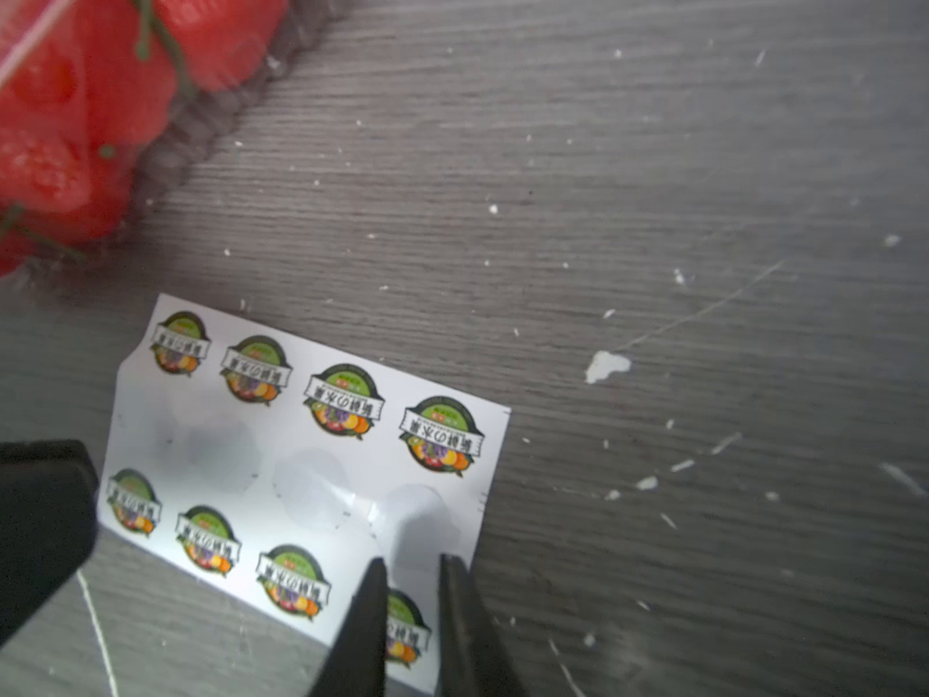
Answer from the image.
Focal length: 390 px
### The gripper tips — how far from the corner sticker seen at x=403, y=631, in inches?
0.8

